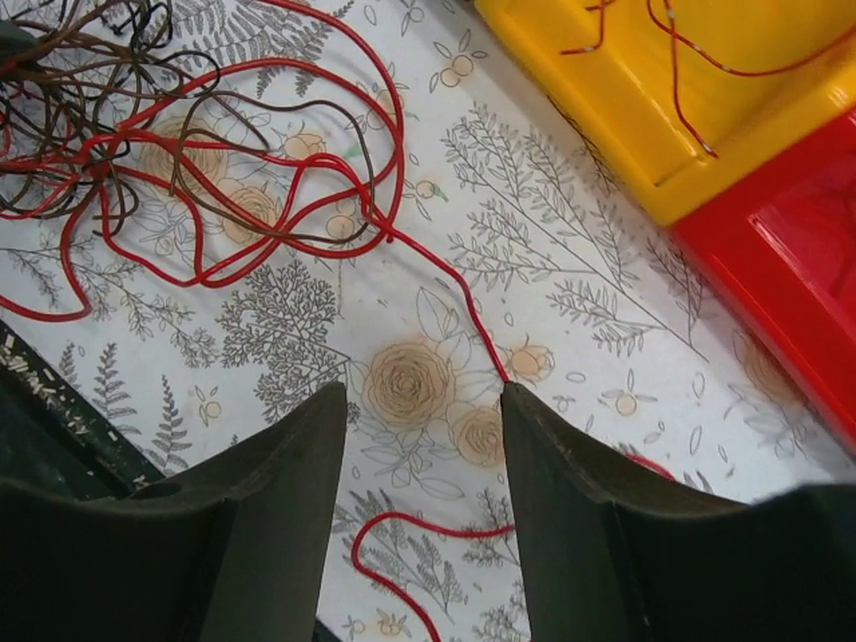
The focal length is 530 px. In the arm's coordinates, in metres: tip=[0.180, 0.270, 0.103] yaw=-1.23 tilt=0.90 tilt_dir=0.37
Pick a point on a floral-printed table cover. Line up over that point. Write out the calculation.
Floral-printed table cover: pixel (602, 320)
Where the gripper would land: (433, 374)
Gap right in the image ≈ 0.075 m
Gap up in the image ≈ 0.024 m
Image right, in the arm's axes = (cos(yaw), sin(yaw)) = (cos(-1.23), sin(-1.23)) = (0.334, -0.942)
Image up, in the arm's axes = (-sin(yaw), cos(yaw)) = (0.942, 0.334)
Move = gap right * image right + gap up * image up = 0.075 * (0.334, -0.942) + 0.024 * (0.942, 0.334) = (0.048, -0.063) m
Target = tip + move = (0.180, 0.270) + (0.048, -0.063) = (0.228, 0.207) m
Length of the move = sqrt(0.048^2 + (-0.063)^2) = 0.079 m
Lined up before the move (within 0.02 m)? 0.079 >= 0.02, so no
